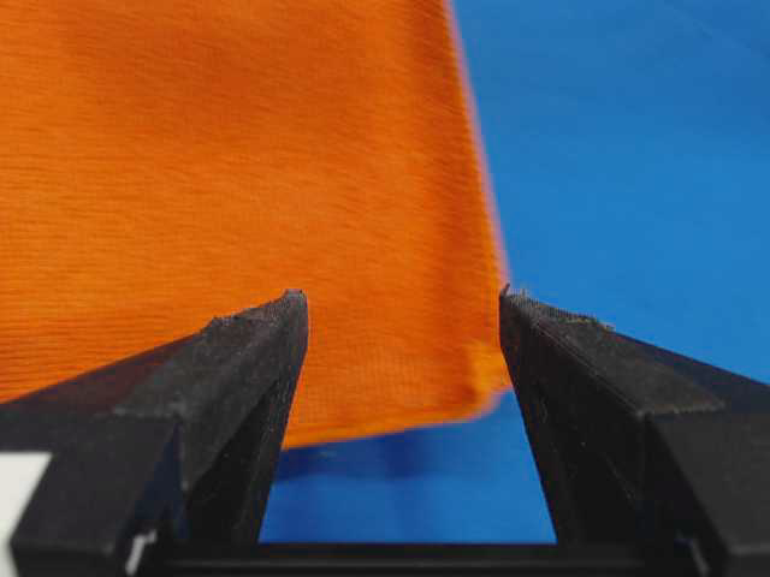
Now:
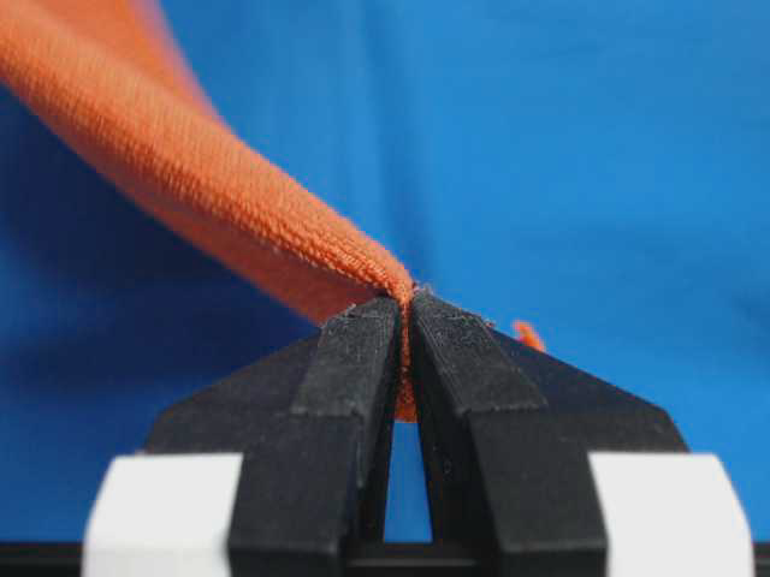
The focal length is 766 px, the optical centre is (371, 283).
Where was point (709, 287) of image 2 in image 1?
[743, 45]
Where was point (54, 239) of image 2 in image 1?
out of view
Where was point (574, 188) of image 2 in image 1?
out of view
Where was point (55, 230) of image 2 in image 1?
out of view
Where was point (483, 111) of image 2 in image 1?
out of view
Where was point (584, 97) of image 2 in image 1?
out of view
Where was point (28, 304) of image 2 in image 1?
out of view
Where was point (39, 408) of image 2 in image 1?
out of view
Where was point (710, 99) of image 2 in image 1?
out of view
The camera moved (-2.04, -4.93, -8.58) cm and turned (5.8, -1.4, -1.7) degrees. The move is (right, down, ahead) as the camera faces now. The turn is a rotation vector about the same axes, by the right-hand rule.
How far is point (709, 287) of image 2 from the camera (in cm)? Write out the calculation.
Same point in image 1: (743, 45)
Lens distortion: small
Without the rotation = (743, 45) rotated by (-5.8, 1.4, 1.7) degrees = (762, 136)
Disparity in y = 136 − 287 = -151 px
Pixels from centre = 136 − 283 = -147 px
Depth = (focal length × move down − pixels from centre × move ahead) ÷ disparity = (766 × (-4.93) − (-147) × (-8.58)) ÷ (-151) = (-3776.38 − 1261.26) ÷ (-151) = -5037.64 ÷ (-151) = 33.4 cm
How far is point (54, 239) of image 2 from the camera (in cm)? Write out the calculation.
Same point in image 1: out of view, so can't triangulate
Depth by eye ≈ 32.0 cm
